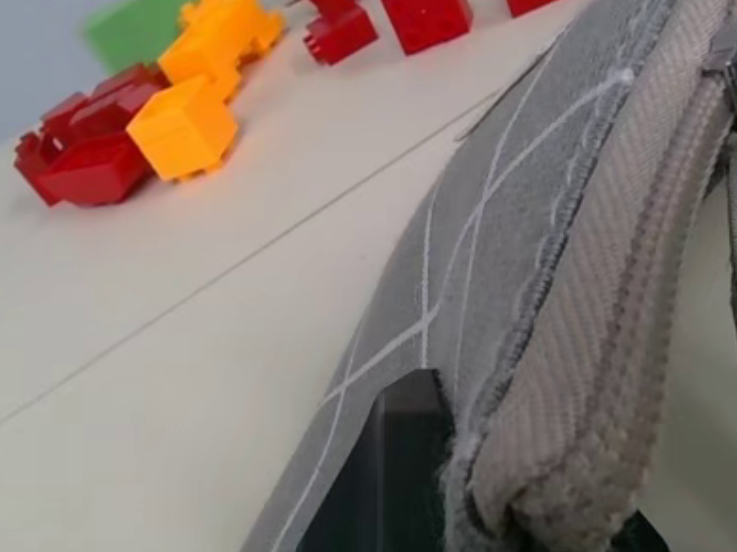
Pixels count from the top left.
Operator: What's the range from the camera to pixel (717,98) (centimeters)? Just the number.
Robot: 6.9
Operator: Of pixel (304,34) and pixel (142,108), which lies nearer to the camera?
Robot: pixel (142,108)
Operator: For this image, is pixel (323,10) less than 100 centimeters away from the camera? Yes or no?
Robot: yes
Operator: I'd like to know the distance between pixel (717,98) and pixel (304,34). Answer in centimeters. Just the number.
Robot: 38.7
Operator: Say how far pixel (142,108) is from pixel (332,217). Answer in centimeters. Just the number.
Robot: 15.3
